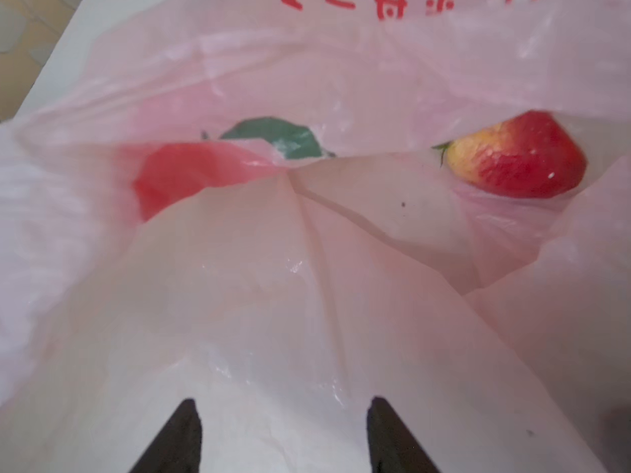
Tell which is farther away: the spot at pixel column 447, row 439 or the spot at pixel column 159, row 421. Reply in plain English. Of the spot at pixel column 447, row 439 and the spot at pixel column 159, row 421, the more distant from the viewpoint is the spot at pixel column 159, row 421.
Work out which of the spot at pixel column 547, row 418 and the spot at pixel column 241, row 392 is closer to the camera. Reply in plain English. Out of the spot at pixel column 547, row 418 and the spot at pixel column 241, row 392, closest to the camera is the spot at pixel column 547, row 418.
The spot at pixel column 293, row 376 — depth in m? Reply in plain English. In this image, the depth of the spot at pixel column 293, row 376 is roughly 0.226 meters.
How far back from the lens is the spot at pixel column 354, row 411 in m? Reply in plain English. The photo places the spot at pixel column 354, row 411 at a depth of 0.213 meters.
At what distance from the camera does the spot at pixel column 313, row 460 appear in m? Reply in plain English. The distance from the camera to the spot at pixel column 313, row 460 comes out to 0.210 meters.
